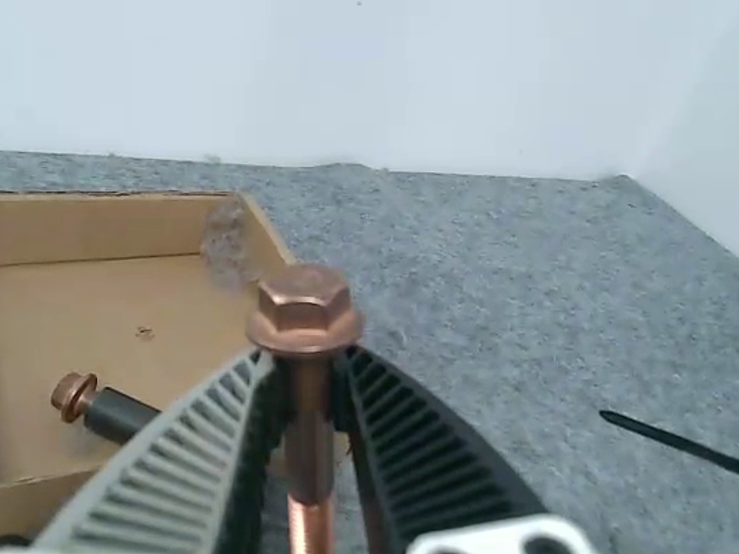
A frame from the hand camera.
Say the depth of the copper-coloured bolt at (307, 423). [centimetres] The copper-coloured bolt at (307, 423) sits 12.2 cm from the camera.
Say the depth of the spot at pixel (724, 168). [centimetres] The spot at pixel (724, 168) sits 64.3 cm from the camera.
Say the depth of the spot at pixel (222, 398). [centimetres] The spot at pixel (222, 398) sits 10.0 cm from the camera.
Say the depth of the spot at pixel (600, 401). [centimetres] The spot at pixel (600, 401) sits 37.5 cm from the camera.
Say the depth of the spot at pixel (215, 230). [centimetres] The spot at pixel (215, 230) sits 34.3 cm from the camera.
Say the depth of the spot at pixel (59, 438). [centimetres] The spot at pixel (59, 438) sits 24.8 cm from the camera.
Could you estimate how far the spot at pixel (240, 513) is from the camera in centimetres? The spot at pixel (240, 513) lies at roughly 8.6 cm from the camera.
